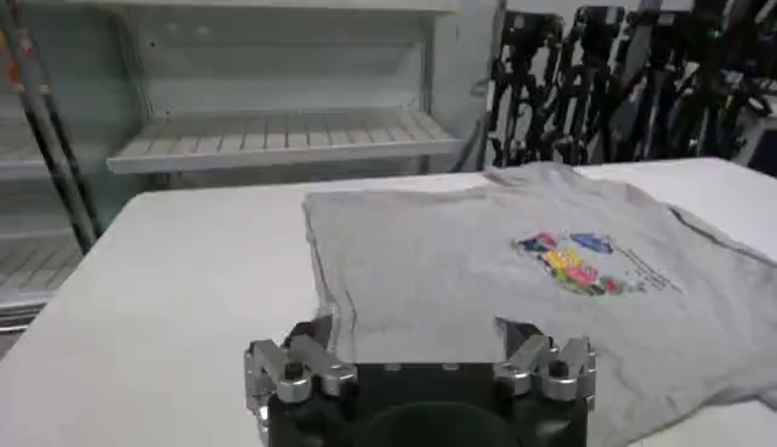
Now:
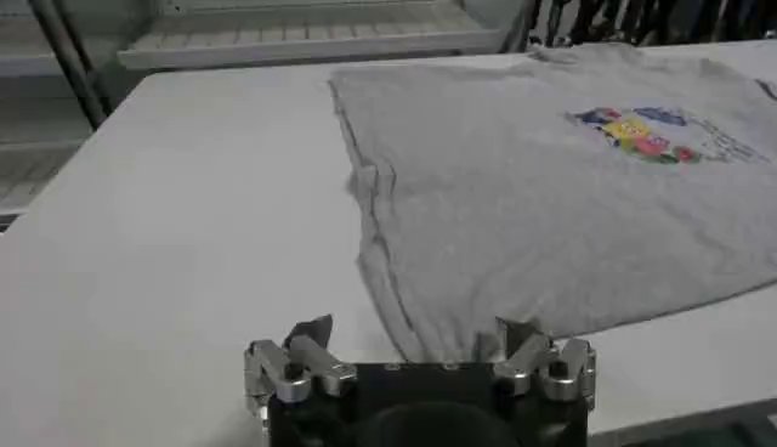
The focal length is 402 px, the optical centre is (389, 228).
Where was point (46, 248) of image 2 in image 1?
[23, 399]
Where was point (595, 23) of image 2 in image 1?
[546, 130]
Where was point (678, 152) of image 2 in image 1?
[604, 282]
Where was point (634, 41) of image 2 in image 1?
[582, 144]
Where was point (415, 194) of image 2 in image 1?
[374, 333]
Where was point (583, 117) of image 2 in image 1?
[526, 244]
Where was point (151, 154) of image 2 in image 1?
[132, 287]
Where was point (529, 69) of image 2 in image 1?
[482, 192]
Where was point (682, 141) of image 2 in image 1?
[609, 270]
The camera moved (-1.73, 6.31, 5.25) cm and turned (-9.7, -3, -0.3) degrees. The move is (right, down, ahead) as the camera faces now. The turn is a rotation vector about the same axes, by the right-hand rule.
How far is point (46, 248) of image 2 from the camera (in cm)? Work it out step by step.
Match in image 1: (23, 399)
Lens distortion: small
Without the rotation = (23, 399) rotated by (9.7, 3, 0.3) degrees = (77, 316)
Disparity in y = 316 - 248 = 68 px
Pixels from centre = 316 - 228 = 88 px
Depth = (focal length * move down - pixels from centre * move ahead) / disparity = (402 * 6.31 - 88 * 5.25) / 68 = (2536.62 - 462) / 68 = 2074.62 / 68 = 30.5 cm
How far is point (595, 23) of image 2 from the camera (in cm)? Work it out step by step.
Match in image 1: (546, 130)
Lens distortion: small
Without the rotation = (546, 130) rotated by (9.7, 3, 0.3) degrees = (582, 52)
Disparity in y = 52 - 23 = 29 px
Pixels from centre = 52 - 228 = -176 px
Depth = (focal length * move down - pixels from centre * move ahead) / disparity = (402 * 6.31 - (-176) * 5.25) / 29 = (2536.62 - (-924)) / 29 = 3460.62 / 29 = 119.3 cm
